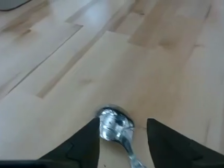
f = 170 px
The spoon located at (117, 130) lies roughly 41mm from the fingertips.
